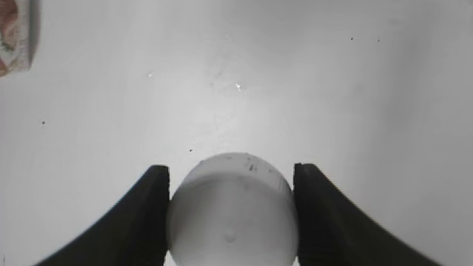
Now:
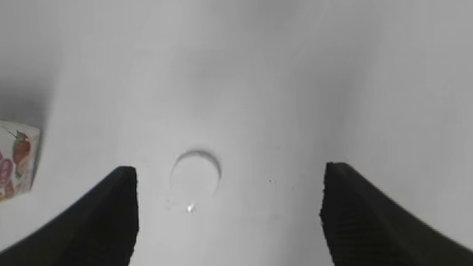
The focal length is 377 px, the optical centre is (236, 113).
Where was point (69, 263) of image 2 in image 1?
on the gripper
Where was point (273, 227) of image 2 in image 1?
[363, 113]
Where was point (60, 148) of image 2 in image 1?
[61, 11]
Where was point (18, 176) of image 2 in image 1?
[10, 50]
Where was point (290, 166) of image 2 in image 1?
[396, 23]
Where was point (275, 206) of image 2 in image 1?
[368, 84]
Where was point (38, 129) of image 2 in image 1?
out of view
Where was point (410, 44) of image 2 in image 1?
out of view
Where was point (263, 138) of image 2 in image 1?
out of view
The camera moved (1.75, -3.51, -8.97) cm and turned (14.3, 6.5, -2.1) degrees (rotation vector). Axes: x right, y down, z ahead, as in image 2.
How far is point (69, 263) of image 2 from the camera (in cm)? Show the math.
In image 1: it moves with the camera, so can't triangulate
Depth ≈ 7.3 cm
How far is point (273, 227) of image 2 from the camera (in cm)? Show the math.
In image 1: (363, 113)
Lens distortion: small
Without the rotation = (363, 113) rotated by (-14.3, -6.5, 2.1) degrees = (318, 212)
Disparity in x = 318 - 273 = 45 px
Pixels from centre = 318 - 236 = 82 px
Depth = (focal length * move right - pixels from centre * move ahead) / disparity = (377 * 1.75 - 82 * (-8.97)) / 45 = (659.75 - (-735.54)) / 45 = 1395.29 / 45 = 31.0 cm
